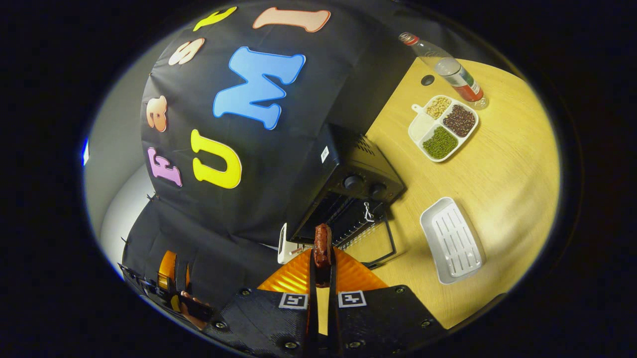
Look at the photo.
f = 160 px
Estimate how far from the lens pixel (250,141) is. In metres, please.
around 0.588 metres
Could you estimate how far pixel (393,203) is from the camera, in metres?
around 0.371 metres
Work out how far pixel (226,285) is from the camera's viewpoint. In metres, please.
around 0.935 metres
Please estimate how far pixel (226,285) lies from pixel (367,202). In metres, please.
around 1.456 metres
